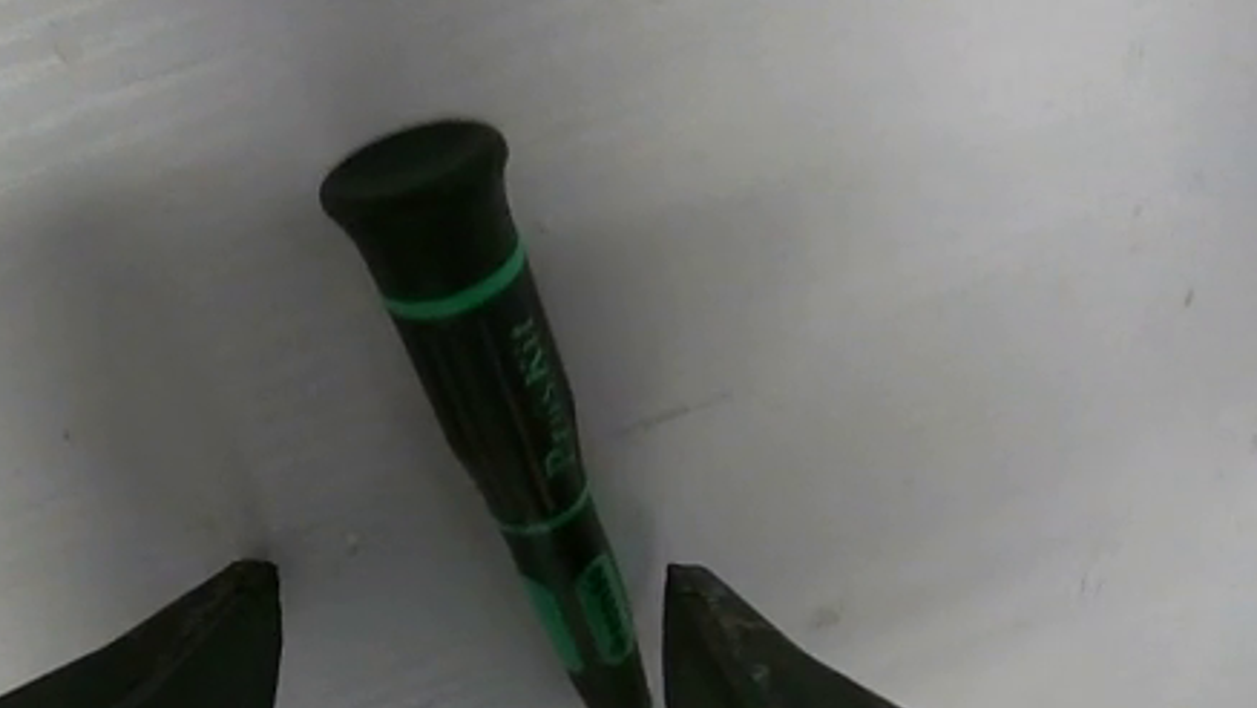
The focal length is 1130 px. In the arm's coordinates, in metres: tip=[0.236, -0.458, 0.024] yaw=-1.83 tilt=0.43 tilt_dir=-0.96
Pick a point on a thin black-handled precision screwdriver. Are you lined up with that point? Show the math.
Thin black-handled precision screwdriver: at (418, 194)
Where the gripper would land: (455, 557)
Error right in the picture ≈ -0.007 m
Error up in the picture ≈ 0.056 m
Picture right, in the arm's axes = (cos(yaw), sin(yaw)) = (cos(-1.83), sin(-1.83)) = (-0.256, -0.967)
Picture up, in the arm's axes = (-sin(yaw), cos(yaw)) = (0.967, -0.256)
Move = error right * picture right + error up * picture up = -0.007 * (-0.256, -0.967) + 0.056 * (0.967, -0.256) = (0.056, -0.008) m
Goal = tip + move = (0.236, -0.458) + (0.056, -0.008) = (0.292, -0.466) m
Distance to move = sqrt(0.056^2 + (-0.008)^2) = 0.057 m
Lined up (within 0.02 m)? 0.057 >= 0.02, so no
